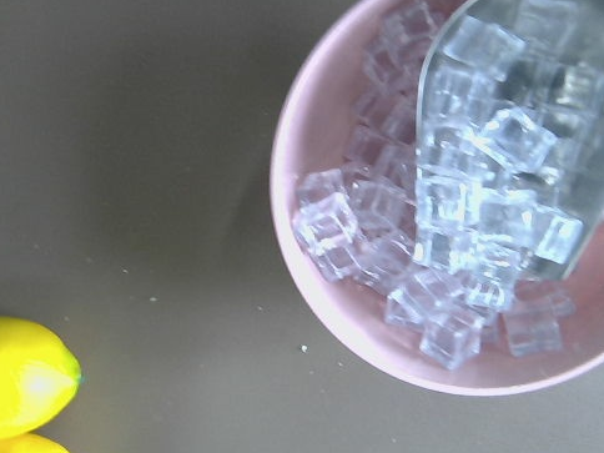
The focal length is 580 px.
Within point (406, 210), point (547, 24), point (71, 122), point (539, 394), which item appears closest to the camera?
point (547, 24)

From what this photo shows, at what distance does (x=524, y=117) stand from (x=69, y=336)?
0.287 m

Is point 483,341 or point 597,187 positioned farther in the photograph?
point 483,341

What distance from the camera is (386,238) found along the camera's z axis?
0.981 ft

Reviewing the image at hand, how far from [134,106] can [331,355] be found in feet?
0.638

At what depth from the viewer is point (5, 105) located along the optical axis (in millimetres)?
339

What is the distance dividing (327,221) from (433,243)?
0.052 m

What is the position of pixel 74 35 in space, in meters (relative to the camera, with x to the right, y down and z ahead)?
(-0.135, -0.113, 0.336)

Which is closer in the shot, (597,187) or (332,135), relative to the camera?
(597,187)

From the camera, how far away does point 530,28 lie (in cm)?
25.4

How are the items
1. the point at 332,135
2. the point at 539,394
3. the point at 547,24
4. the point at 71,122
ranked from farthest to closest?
the point at 539,394
the point at 71,122
the point at 332,135
the point at 547,24

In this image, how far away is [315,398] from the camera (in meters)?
0.367

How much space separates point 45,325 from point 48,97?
139 millimetres

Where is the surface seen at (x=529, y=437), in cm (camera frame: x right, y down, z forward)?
(14.6, 13.5, 37.6)

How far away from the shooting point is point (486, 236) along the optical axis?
0.884 feet

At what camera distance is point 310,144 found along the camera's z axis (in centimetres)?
29.7

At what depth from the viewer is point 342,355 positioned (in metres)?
0.365

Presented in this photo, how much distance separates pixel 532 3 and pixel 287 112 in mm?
116

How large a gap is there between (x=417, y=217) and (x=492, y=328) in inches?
2.92

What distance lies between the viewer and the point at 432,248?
27.4cm

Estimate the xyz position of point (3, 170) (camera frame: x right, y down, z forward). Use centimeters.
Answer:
(-18.0, -3.4, 34.3)

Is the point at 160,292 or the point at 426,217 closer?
the point at 426,217

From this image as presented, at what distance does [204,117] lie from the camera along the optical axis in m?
0.345
